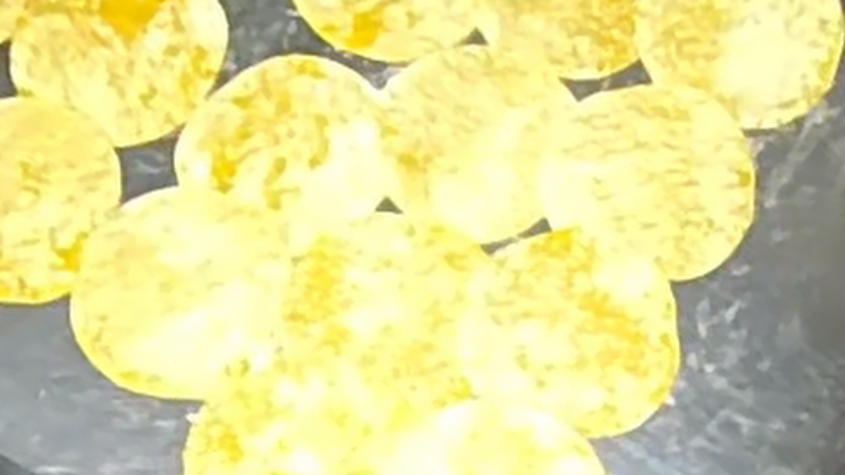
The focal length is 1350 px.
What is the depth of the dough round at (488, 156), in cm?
54.3
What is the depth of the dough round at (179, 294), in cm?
52.5
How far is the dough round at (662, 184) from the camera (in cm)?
53.6
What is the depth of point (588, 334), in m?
0.514
